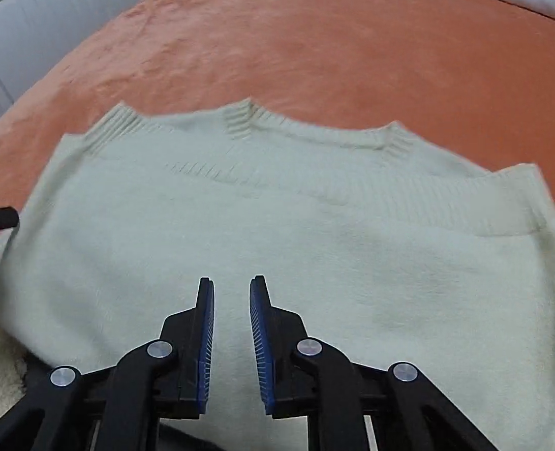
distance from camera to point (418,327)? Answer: Approximately 15.4 centimetres.
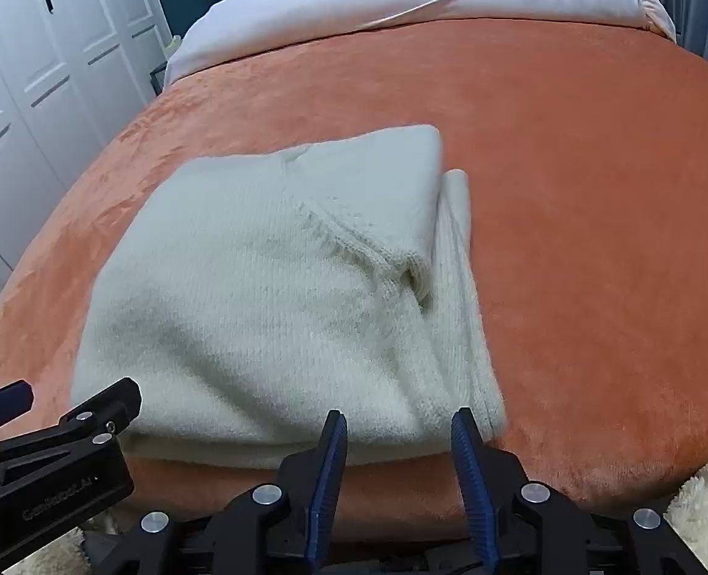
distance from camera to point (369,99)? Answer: Approximately 48.6 centimetres.
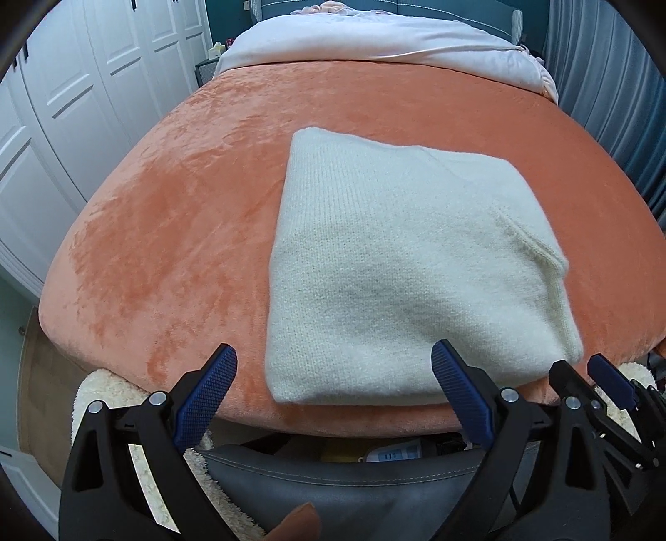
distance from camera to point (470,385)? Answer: Approximately 7.4 centimetres.
